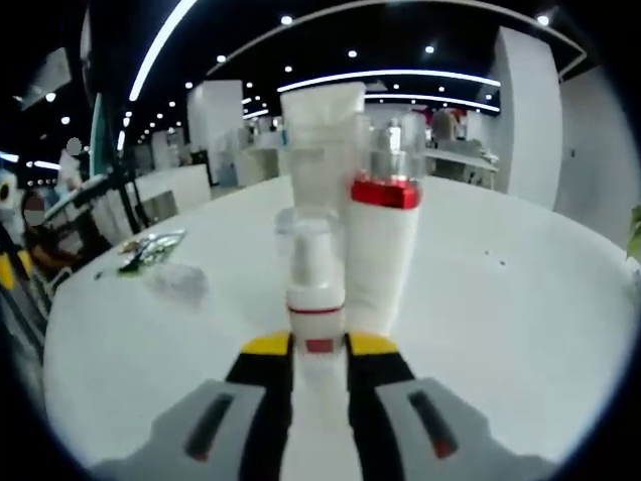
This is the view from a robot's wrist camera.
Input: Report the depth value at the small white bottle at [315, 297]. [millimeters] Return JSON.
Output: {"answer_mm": 96}
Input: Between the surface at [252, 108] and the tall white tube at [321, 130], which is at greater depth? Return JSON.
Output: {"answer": "surface at [252, 108]"}
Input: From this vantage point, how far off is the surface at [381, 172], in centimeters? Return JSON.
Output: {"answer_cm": 9.8}
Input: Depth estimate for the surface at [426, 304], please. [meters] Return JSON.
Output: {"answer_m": 0.198}
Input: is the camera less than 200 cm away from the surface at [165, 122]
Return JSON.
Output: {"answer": false}
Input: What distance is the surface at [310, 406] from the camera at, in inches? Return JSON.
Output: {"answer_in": 4.5}
